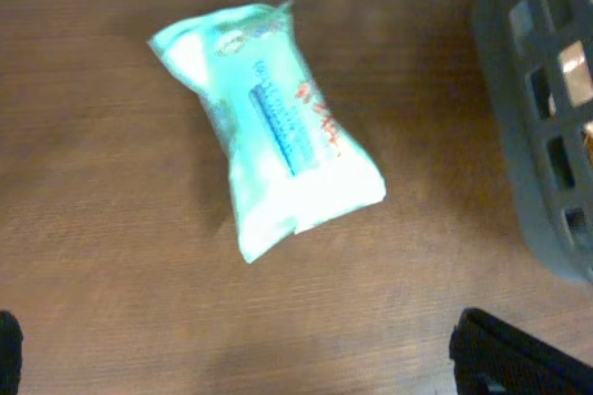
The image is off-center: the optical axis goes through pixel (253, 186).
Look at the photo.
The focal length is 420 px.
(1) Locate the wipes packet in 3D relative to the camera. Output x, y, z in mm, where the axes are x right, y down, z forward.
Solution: (26, -6, 211)
